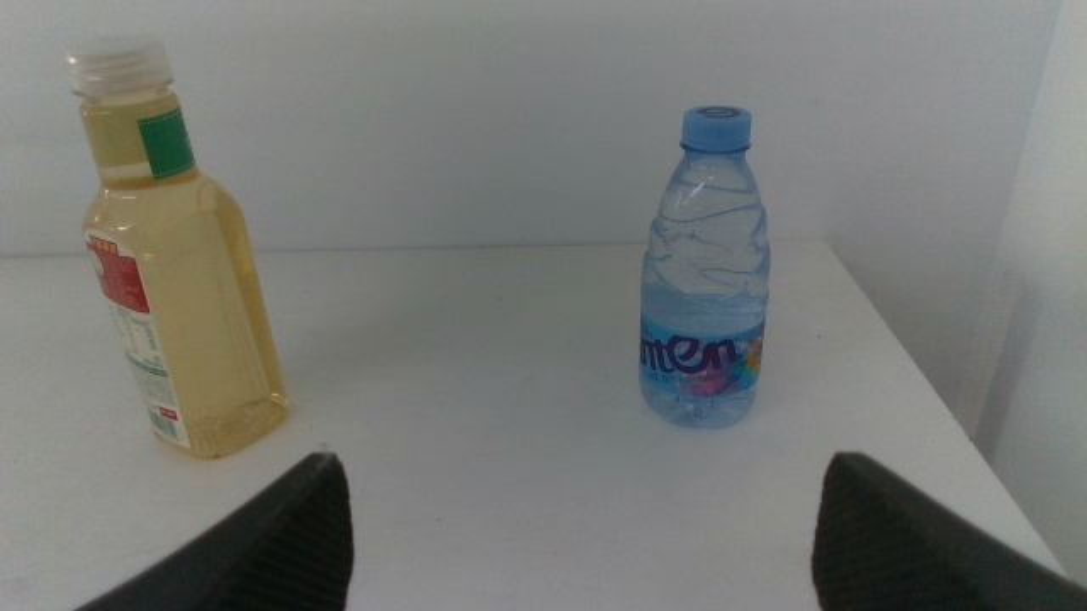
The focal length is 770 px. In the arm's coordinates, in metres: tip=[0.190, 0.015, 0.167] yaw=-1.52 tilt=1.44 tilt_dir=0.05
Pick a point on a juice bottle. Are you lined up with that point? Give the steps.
Juice bottle: pixel (179, 289)
Going straight down, the gripper lands: below the image
Offset right in the image ≈ -0.177 m
Offset up in the image ≈ 0.228 m
Image right, in the arm's axes = (cos(yaw), sin(yaw)) = (cos(-1.52), sin(-1.52)) = (0.051, -0.999)
Image up, in the arm's axes = (-sin(yaw), cos(yaw)) = (0.999, 0.051)
Move = offset right · image right + offset up · image up = -0.177 · (0.051, -0.999) + 0.228 · (0.999, 0.051) = (0.219, 0.188) m
Target = tip + move = (0.190, 0.015) + (0.219, 0.188) = (0.409, 0.203) m
Distance to move = √(0.219² + 0.188²) = 0.289 m
Lined up (within 0.02 m)? 0.289 ≥ 0.02, so no
